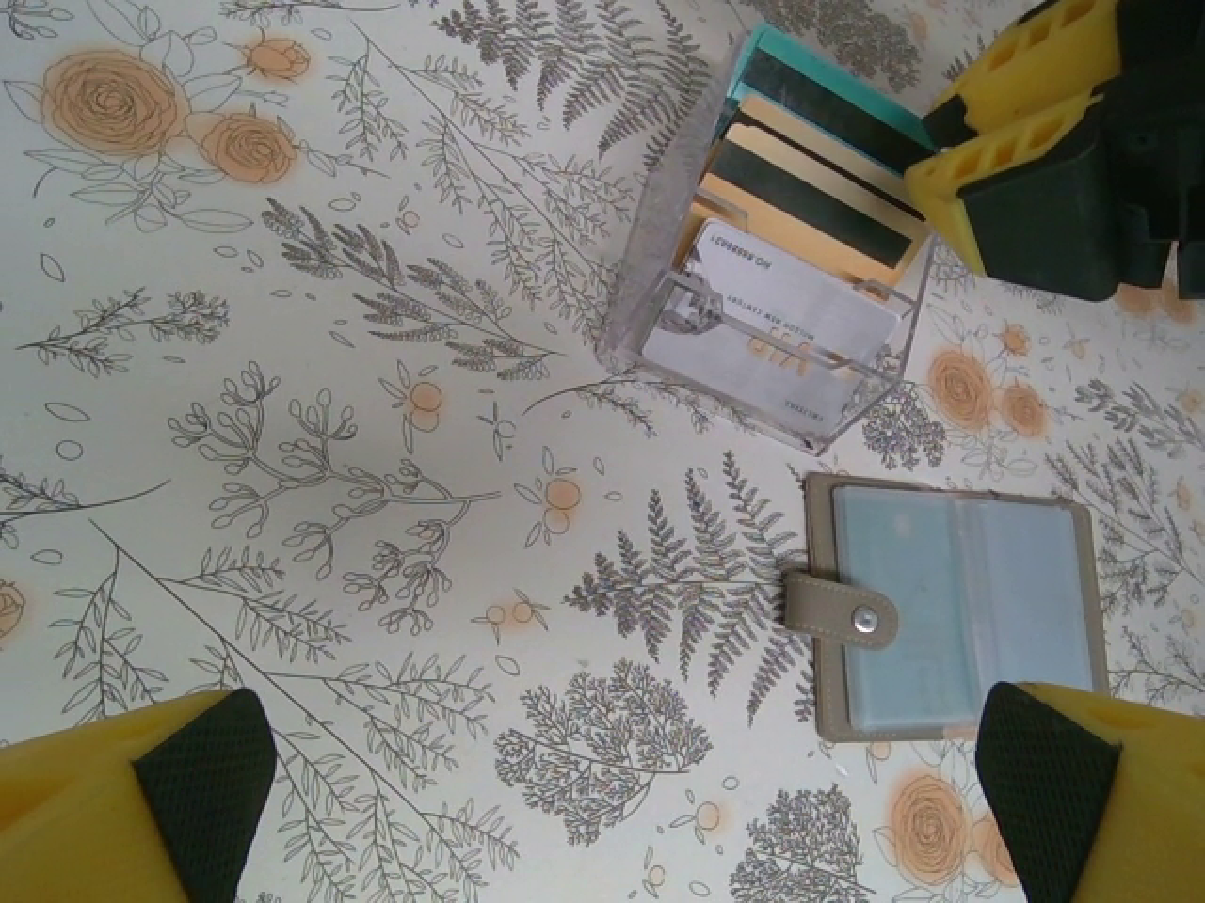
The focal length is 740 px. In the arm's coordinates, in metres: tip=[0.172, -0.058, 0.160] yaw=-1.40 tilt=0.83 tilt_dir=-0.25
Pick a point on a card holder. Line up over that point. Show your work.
Card holder: at (968, 619)
Going straight down, the gripper lands at: (425, 692)
Error right in the image: about 0.219 m
Error up in the image: about 0.023 m
Image right, in the arm's axes = (cos(yaw), sin(yaw)) = (cos(-1.40), sin(-1.40)) = (0.170, -0.985)
Image up, in the arm's axes = (-sin(yaw), cos(yaw)) = (0.985, 0.170)
Move = error right * image right + error up * image up = 0.219 * (0.170, -0.985) + 0.023 * (0.985, 0.170) = (0.060, -0.212) m
Target = tip + move = (0.172, -0.058) + (0.060, -0.212) = (0.232, -0.270) m
Length of the move = sqrt(0.060^2 + (-0.212)^2) = 0.220 m
Lined up before the move (within 0.02 m)? 0.220 >= 0.02, so no
